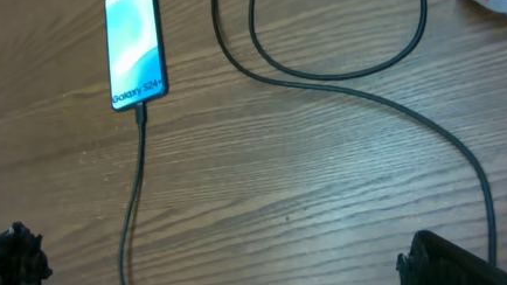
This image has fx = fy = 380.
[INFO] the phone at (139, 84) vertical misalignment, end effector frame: 0.079 m down
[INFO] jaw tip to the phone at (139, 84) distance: 0.351 m
